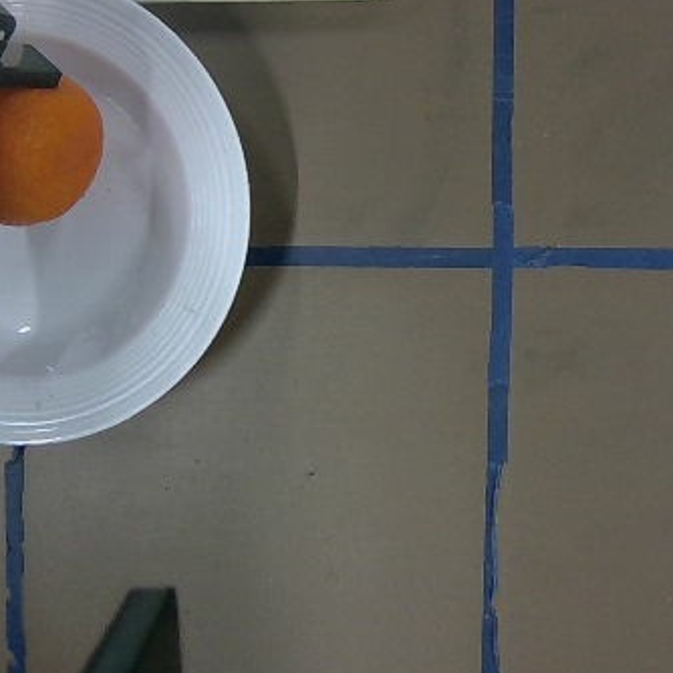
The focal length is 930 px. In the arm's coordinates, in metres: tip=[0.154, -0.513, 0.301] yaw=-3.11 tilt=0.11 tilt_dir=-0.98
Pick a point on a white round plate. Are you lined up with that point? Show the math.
White round plate: pixel (7, 335)
Spot straight below the gripper: (452, 383)
Gap right in the picture ≈ -0.219 m
Gap up in the picture ≈ 0.027 m
Picture right, in the arm's axes = (cos(yaw), sin(yaw)) = (cos(-3.11), sin(-3.11)) = (-1.000, -0.032)
Picture up, in the arm's axes = (-sin(yaw), cos(yaw)) = (0.032, -1.000)
Move = gap right × picture right + gap up × picture up = -0.219 × (-1.000, -0.032) + 0.027 × (0.032, -1.000) = (0.220, -0.020) m
Target = tip + move = (0.154, -0.513) + (0.220, -0.020) = (0.374, -0.533) m
Length of the move = √(0.220² + (-0.020)²) = 0.221 m
Lined up (within 0.02 m)? 0.221 ≥ 0.02, so no
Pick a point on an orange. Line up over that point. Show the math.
Orange: pixel (11, 156)
Spot straight below the gripper: (452, 383)
Gap right in the picture ≈ -0.177 m
Gap up in the picture ≈ 0.106 m
Picture right, in the arm's axes = (cos(yaw), sin(yaw)) = (cos(-3.11), sin(-3.11)) = (-1.000, -0.032)
Picture up, in the arm's axes = (-sin(yaw), cos(yaw)) = (0.032, -1.000)
Move = gap right × picture right + gap up × picture up = -0.177 × (-1.000, -0.032) + 0.106 × (0.032, -1.000) = (0.180, -0.100) m
Target = tip + move = (0.154, -0.513) + (0.180, -0.100) = (0.334, -0.613) m
Length of the move = √(0.180² + (-0.100)²) = 0.206 m
Lined up to begin with (within 0.02 m)? 0.206 ≥ 0.02, so no
